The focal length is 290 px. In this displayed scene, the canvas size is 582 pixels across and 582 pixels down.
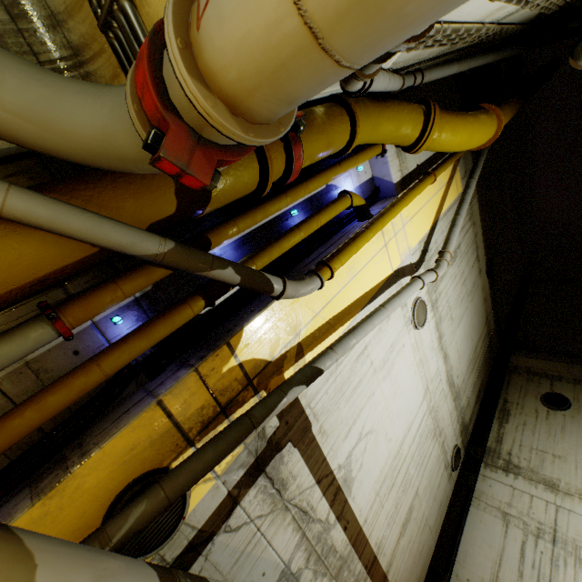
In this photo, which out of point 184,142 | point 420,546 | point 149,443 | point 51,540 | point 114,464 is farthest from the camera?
point 420,546

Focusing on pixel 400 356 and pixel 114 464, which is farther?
pixel 400 356

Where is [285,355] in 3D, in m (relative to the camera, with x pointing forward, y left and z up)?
(4.16, 0.07, -0.92)

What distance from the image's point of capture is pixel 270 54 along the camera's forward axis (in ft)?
3.10

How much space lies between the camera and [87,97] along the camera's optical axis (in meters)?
1.69

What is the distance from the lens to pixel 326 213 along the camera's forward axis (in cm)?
480

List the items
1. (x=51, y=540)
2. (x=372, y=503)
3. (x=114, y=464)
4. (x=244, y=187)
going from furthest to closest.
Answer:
(x=372, y=503) → (x=244, y=187) → (x=114, y=464) → (x=51, y=540)

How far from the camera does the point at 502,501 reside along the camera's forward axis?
884cm

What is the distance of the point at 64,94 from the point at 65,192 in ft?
2.62

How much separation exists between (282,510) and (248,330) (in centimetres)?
271

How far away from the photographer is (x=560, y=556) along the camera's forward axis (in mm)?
7441

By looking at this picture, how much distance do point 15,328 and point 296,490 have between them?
407 cm

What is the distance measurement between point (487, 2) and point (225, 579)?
7.82 meters

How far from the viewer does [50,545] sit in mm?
1582

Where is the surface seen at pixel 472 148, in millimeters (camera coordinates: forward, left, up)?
(6695, -4174, 3274)

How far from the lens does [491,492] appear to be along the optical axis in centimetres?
912

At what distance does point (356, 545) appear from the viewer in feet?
18.1

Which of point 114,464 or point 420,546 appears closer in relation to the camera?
point 114,464

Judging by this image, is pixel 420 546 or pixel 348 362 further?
pixel 420 546

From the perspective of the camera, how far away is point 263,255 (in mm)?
3898

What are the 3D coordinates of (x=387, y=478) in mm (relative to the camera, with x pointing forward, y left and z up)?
(6332, -2107, -4086)

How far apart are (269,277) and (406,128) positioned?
4371 millimetres

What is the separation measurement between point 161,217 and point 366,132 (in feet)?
13.4
